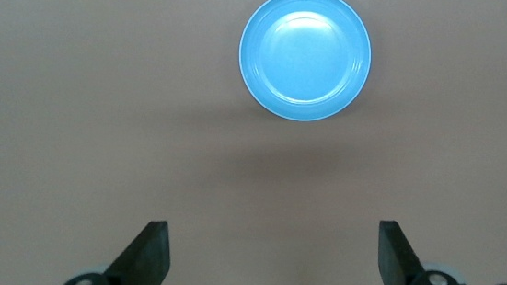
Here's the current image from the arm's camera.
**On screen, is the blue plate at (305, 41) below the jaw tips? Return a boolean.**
false

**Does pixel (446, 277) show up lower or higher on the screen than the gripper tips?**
lower

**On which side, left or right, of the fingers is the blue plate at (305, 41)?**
right

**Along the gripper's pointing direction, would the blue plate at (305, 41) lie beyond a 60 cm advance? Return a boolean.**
false

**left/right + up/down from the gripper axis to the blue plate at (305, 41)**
right by 2.3 cm and up by 10.8 cm

